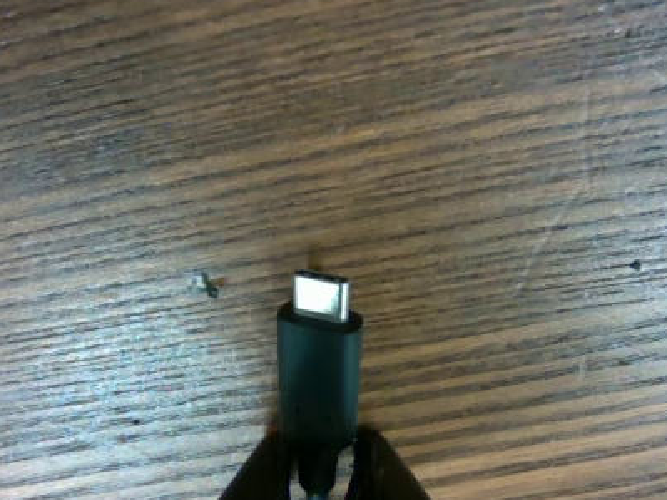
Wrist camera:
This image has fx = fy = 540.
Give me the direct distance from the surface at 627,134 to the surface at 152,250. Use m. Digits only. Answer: 0.067
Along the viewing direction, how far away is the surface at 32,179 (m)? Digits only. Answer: 0.074
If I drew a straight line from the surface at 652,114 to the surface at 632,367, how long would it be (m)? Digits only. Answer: 0.041
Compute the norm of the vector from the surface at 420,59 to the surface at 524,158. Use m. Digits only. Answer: 0.019
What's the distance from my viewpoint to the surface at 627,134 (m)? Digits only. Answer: 0.071
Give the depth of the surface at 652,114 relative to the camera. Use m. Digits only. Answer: 0.070
